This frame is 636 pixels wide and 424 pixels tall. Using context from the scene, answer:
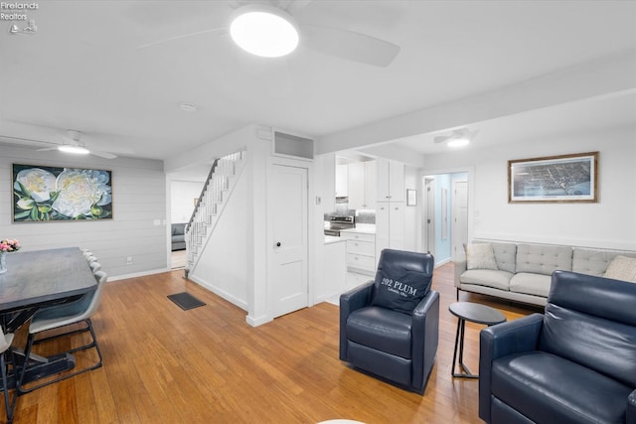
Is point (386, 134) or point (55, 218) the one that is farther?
point (55, 218)

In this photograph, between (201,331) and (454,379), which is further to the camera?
(201,331)

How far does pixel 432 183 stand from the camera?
240 inches

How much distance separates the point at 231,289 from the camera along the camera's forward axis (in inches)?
161

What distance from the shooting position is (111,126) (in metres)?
3.32

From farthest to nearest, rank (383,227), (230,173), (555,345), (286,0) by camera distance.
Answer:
(383,227) → (230,173) → (555,345) → (286,0)

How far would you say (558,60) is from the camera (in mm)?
1837

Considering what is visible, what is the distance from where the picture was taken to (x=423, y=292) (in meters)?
2.43

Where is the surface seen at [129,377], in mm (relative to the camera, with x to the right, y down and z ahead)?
(-1644, 1449, 2291)

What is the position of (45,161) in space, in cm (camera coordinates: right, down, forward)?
(-464, -86, 446)

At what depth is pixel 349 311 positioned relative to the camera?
237 centimetres

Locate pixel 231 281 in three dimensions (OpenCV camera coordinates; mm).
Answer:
(-1353, 1082, 4082)

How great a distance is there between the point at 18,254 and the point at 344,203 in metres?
5.73

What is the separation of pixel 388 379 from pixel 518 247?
3189mm

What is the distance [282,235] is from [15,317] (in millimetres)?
2526

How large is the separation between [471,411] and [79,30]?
3.50 metres

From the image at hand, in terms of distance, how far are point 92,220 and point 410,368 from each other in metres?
5.80

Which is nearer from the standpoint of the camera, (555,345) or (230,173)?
(555,345)

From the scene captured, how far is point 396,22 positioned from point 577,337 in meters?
2.33

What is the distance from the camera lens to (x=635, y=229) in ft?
11.3

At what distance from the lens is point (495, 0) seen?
1307 millimetres

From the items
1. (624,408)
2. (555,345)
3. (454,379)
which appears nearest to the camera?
(624,408)

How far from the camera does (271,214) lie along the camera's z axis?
3.38 meters
